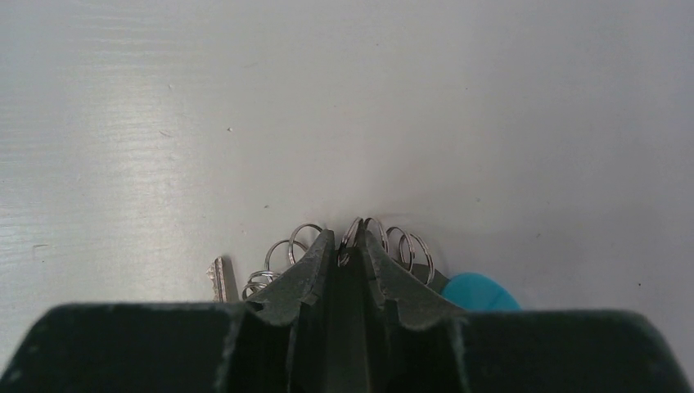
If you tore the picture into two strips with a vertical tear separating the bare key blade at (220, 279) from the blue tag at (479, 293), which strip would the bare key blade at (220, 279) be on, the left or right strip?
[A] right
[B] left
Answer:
B
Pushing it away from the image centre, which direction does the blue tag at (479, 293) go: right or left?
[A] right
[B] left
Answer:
A
